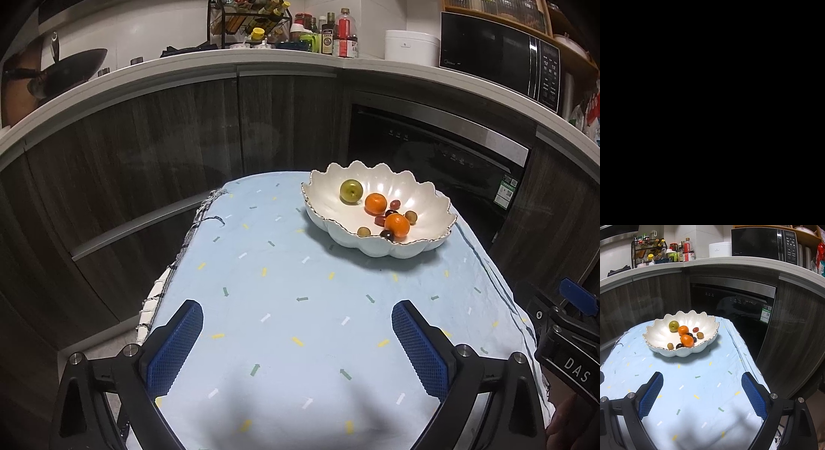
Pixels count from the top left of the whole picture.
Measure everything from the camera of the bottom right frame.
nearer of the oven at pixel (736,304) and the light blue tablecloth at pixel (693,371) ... light blue tablecloth
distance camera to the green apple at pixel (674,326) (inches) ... 18.0
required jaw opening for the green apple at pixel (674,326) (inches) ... 1.9
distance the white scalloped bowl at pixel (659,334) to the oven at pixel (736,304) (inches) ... 16.0
